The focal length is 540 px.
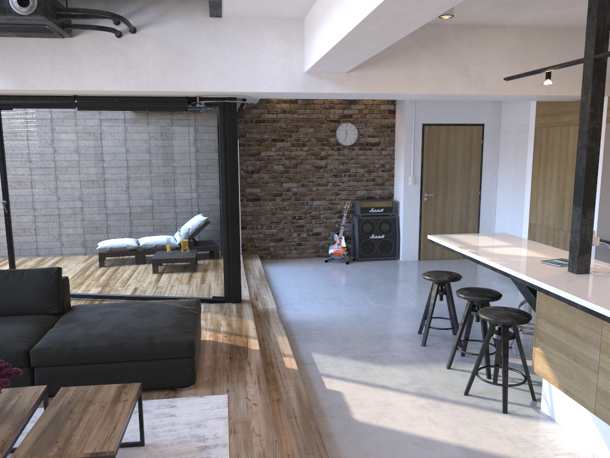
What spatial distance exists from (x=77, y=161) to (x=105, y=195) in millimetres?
447

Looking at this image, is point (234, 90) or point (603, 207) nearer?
point (234, 90)

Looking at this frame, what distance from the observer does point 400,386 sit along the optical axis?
158 inches

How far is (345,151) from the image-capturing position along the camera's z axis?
28.1 ft

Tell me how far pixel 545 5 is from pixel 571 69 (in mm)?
1114

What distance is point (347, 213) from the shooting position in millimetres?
8720

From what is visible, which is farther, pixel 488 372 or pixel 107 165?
pixel 107 165

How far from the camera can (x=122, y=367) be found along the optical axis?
3.41 m

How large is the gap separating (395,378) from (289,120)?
16.9 feet

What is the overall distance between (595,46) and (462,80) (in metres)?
1.62

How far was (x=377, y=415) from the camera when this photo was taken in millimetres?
3577

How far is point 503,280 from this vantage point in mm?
7207

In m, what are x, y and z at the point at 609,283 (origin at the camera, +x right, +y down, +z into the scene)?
(1.93, 0.35, 3.40)

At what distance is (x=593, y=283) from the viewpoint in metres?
3.41

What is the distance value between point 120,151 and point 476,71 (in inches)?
140

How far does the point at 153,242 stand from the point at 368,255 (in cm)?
391

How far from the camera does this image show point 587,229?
11.9 feet

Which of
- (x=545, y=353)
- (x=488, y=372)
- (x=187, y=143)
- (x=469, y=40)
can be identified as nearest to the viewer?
(x=545, y=353)

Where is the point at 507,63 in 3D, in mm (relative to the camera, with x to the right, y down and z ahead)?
(1885, -1543, 5036)

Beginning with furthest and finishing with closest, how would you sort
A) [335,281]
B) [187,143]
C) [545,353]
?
1. [335,281]
2. [187,143]
3. [545,353]

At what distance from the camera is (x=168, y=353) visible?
3441 mm

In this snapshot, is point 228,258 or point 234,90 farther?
point 228,258

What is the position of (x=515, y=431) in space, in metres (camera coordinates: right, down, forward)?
(1.33, 1.27, 3.37)
